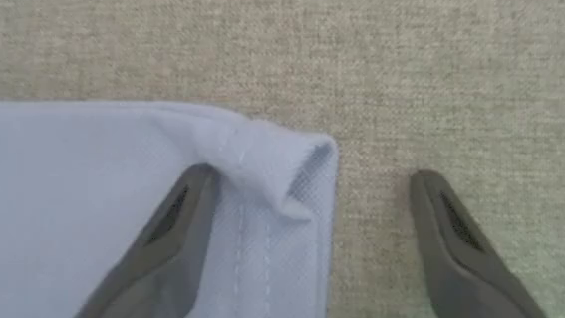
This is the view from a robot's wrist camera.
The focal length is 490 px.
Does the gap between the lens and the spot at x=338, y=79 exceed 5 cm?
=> yes
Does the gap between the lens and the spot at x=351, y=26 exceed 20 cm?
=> no
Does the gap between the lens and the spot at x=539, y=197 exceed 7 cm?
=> yes
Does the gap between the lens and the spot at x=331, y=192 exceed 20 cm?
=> no
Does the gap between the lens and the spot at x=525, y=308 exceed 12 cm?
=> no
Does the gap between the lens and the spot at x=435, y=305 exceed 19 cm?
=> no
